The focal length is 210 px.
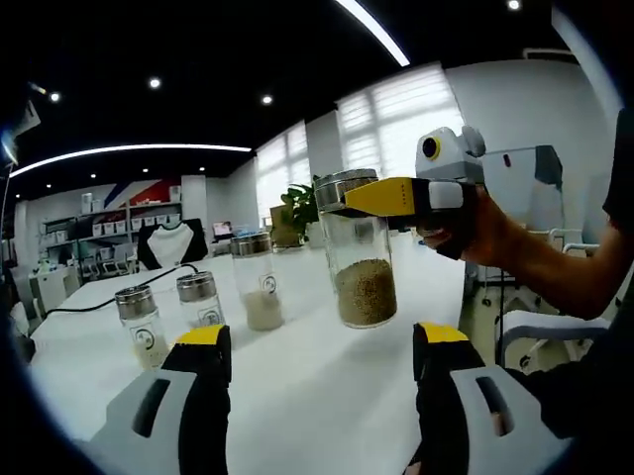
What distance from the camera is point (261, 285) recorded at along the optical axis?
0.763 ft

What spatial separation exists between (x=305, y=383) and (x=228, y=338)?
0.266ft

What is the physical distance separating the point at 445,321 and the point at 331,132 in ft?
9.98

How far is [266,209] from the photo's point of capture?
4052mm

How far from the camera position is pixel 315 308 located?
296 mm

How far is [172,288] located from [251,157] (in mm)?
4469

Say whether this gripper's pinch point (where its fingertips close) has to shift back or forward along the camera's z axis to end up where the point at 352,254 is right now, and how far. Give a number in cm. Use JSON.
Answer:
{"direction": "forward", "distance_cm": 2.4}

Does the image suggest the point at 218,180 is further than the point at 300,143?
Yes

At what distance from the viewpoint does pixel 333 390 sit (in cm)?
12.6

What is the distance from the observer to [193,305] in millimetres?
168

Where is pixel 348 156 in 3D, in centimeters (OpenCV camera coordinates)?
(33.4, -107.0, 266.7)

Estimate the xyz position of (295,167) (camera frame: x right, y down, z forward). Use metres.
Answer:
(-0.474, -1.164, 3.405)

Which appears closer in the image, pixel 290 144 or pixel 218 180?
pixel 290 144

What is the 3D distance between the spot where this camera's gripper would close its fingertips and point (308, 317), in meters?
0.16

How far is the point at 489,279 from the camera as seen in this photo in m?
1.49

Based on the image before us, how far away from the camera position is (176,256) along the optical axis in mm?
963

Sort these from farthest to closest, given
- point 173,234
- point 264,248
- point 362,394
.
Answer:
point 173,234, point 264,248, point 362,394

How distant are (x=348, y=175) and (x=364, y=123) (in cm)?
275.8

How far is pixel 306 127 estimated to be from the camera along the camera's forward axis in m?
3.08

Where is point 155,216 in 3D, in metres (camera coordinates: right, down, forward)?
(-3.821, -0.446, 3.575)

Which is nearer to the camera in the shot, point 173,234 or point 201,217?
point 173,234

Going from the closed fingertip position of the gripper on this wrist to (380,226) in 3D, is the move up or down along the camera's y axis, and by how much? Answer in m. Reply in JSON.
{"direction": "up", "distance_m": 0.058}

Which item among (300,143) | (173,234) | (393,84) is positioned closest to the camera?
(173,234)

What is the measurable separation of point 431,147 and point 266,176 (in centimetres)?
413.3

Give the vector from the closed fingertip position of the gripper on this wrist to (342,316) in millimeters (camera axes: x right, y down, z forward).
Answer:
(18, 15, 36)

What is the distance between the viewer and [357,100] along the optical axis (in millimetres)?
2420

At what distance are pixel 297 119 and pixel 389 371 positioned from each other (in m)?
3.74
